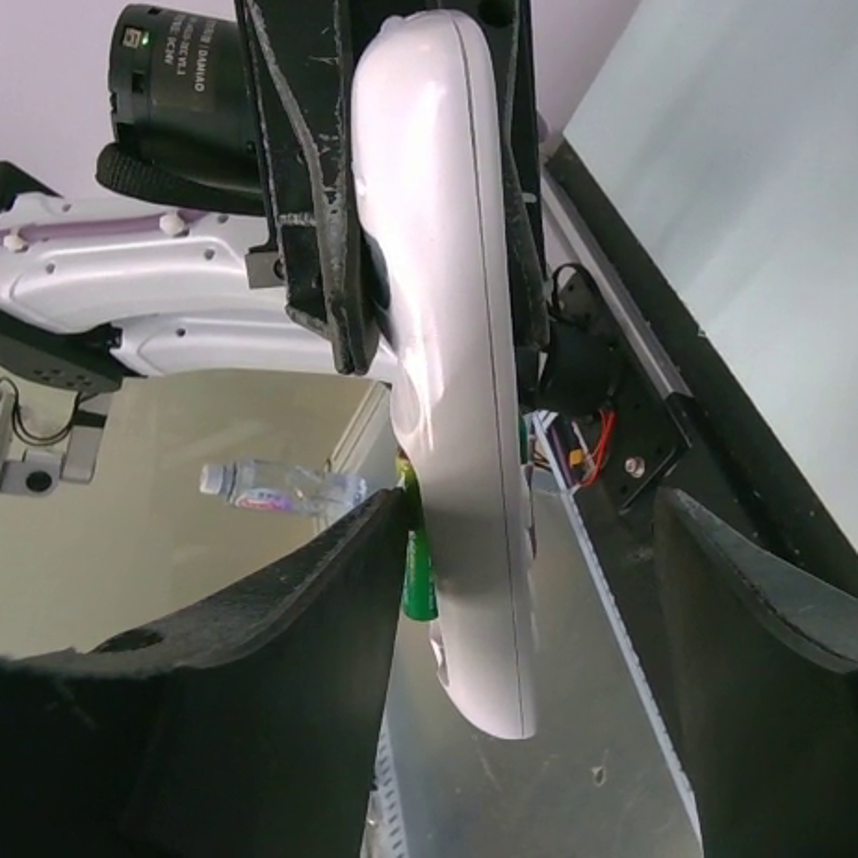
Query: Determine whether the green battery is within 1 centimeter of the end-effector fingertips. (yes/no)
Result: no
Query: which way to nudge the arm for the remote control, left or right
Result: left
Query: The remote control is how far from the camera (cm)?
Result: 11.4 centimeters
